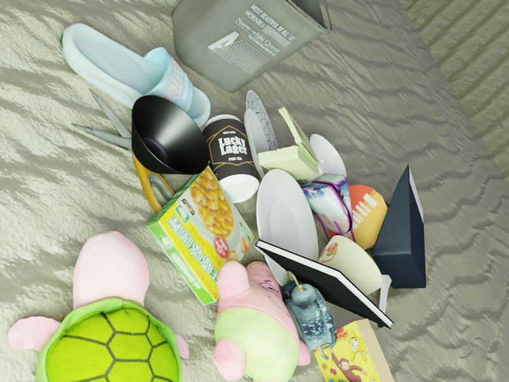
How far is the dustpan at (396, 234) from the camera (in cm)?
111.8
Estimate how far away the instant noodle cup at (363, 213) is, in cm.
114.7
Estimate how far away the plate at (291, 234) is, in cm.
94.7
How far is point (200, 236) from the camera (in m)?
0.786
